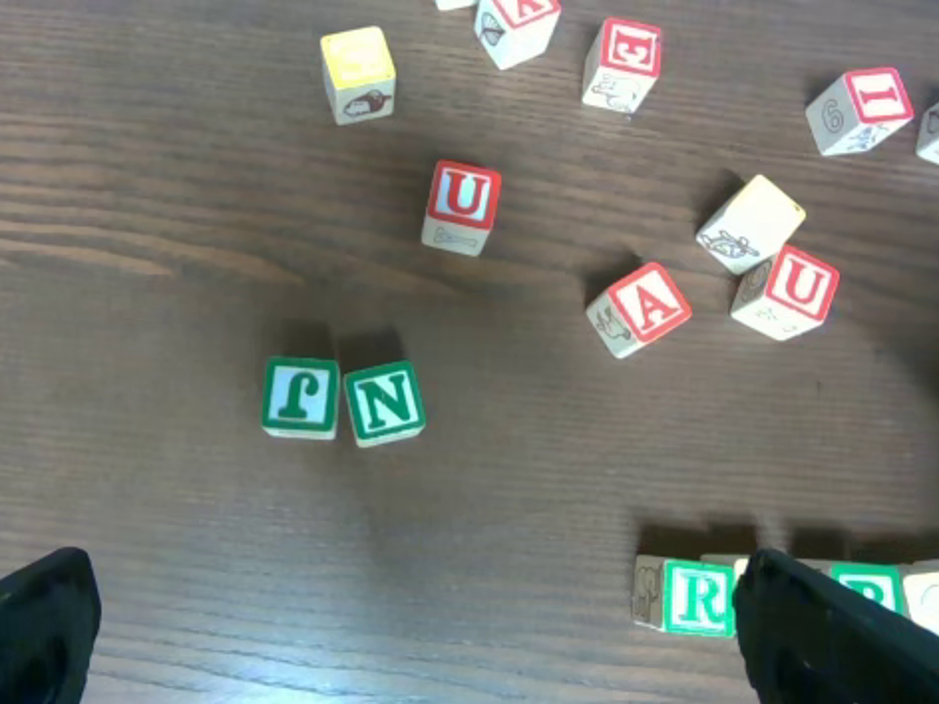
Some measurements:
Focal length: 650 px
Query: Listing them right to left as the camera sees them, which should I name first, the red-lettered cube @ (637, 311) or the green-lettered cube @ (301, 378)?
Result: the red-lettered cube
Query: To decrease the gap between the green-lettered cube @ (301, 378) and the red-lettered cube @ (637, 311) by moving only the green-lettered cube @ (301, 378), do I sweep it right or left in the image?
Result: right
